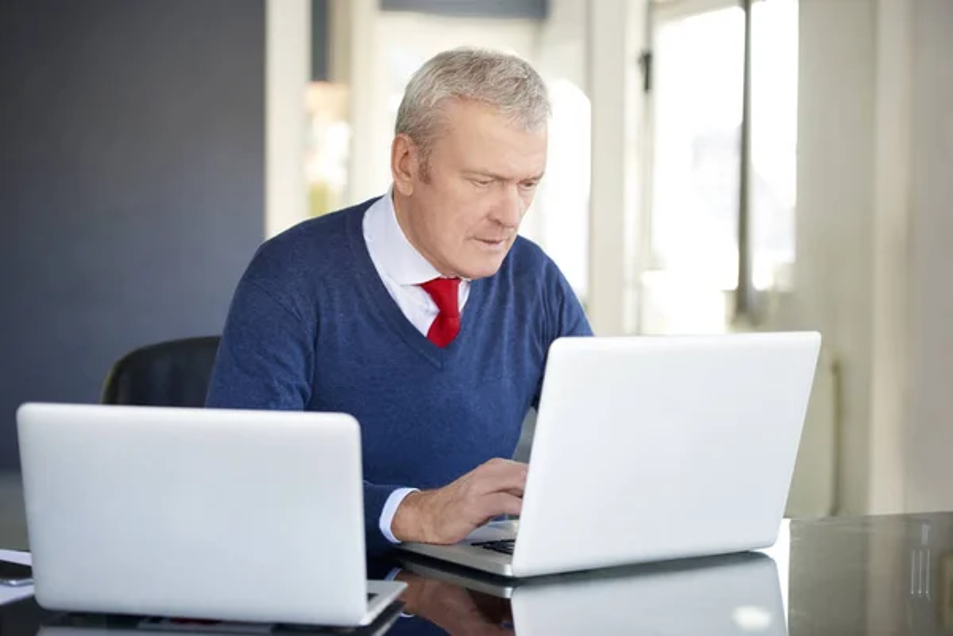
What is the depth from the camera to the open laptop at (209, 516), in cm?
206.8
